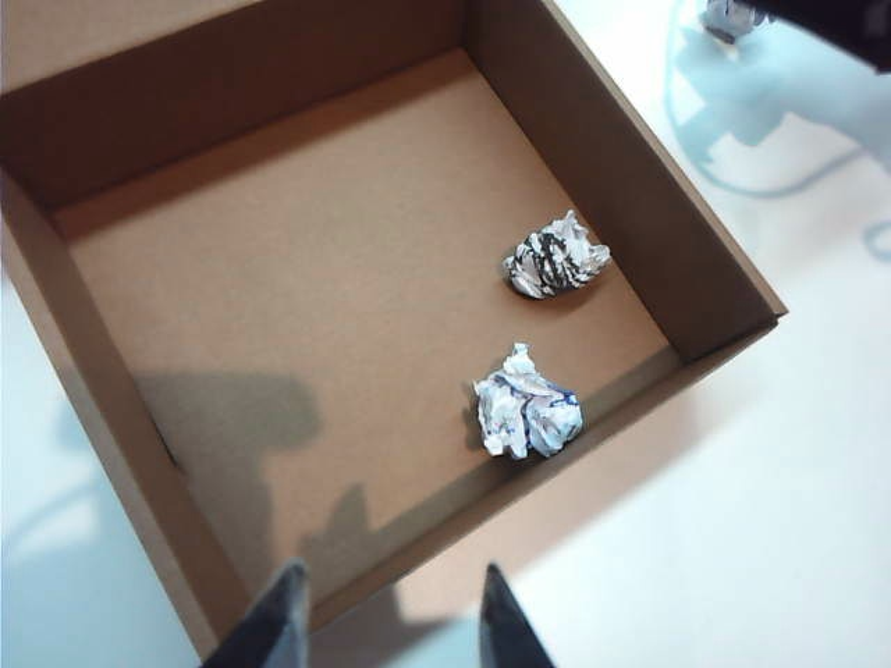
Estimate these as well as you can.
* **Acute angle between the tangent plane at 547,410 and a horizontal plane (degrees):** 8 degrees
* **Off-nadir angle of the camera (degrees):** 19 degrees
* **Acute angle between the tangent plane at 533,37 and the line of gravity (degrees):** 1 degree
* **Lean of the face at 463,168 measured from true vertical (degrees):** 90 degrees
